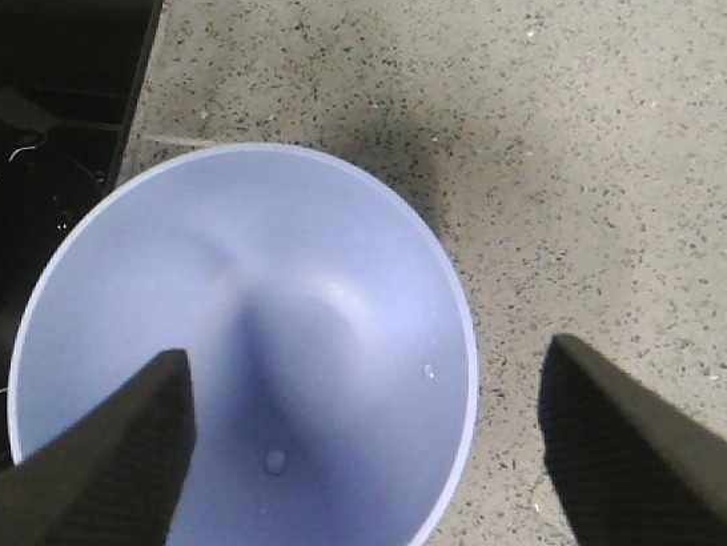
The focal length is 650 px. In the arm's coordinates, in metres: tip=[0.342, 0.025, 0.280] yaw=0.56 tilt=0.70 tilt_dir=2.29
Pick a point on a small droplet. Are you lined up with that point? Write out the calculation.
Small droplet: at (274, 460)
Spot straight below the gripper: (417, 410)
Offset right in the picture: about -0.057 m
Offset up in the picture: about -0.015 m
Picture right, in the arm's axes = (cos(yaw), sin(yaw)) = (cos(0.56), sin(0.56)) = (0.847, 0.531)
Picture up, in the arm's axes = (-sin(yaw), cos(yaw)) = (-0.531, 0.847)
Move = offset right * picture right + offset up * picture up = -0.057 * (0.847, 0.531) + (-0.015) * (-0.531, 0.847) = (-0.040, -0.043) m
New position = tip + move = (0.342, 0.025) + (-0.040, -0.043) = (0.302, -0.018) m
Length of the move = sqrt((-0.040)^2 + (-0.043)^2) = 0.059 m
Lined up (within 0.02 m)? 0.059 >= 0.02, so no
